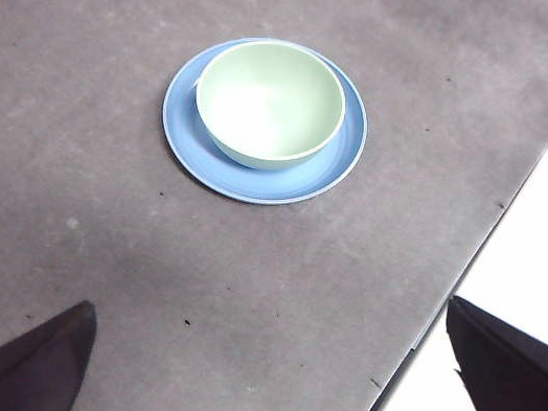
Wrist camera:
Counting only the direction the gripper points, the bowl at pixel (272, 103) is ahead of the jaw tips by 39.3 cm.
